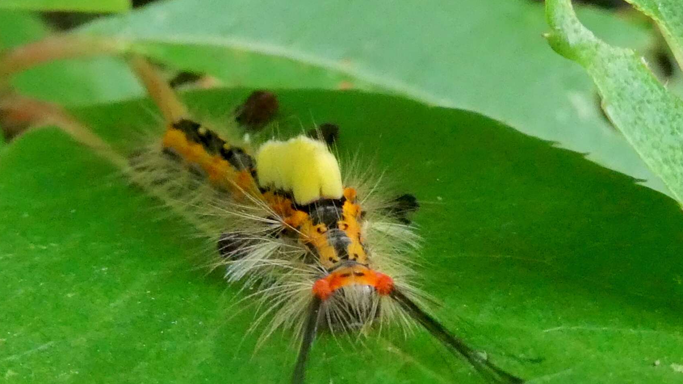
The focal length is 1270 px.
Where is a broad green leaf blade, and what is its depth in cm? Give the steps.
Position in the image: (392, 40)
Edges: (88, 26), (642, 40)
Span in pixels = sqrt((642 - 88)^2 + (40 - 26)^2) = 554 px
Physical span: about 4.1 cm
Distance from the camera = focal length * physical span / span in pixels = 1270 * 4.1 / 554 = 9.4 cm
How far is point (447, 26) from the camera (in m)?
0.10
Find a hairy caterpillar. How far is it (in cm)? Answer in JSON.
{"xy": [299, 237], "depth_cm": 7.1}
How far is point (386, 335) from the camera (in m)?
0.06
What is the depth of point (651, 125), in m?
0.06
